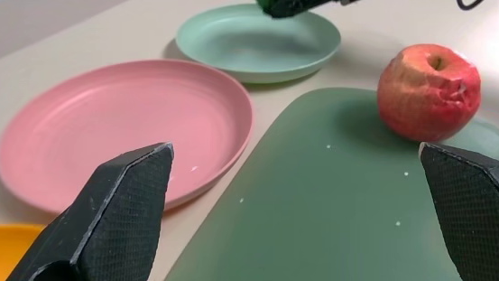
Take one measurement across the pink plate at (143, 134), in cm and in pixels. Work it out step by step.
Actual size: about 18.8 cm
Edges: (0, 141), (250, 130)
Size in the image = sqrt((250 - 0)^2 + (141 - 130)^2) = 250 px
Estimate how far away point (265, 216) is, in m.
0.238
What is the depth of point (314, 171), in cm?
27.2
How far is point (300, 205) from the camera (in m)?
0.246
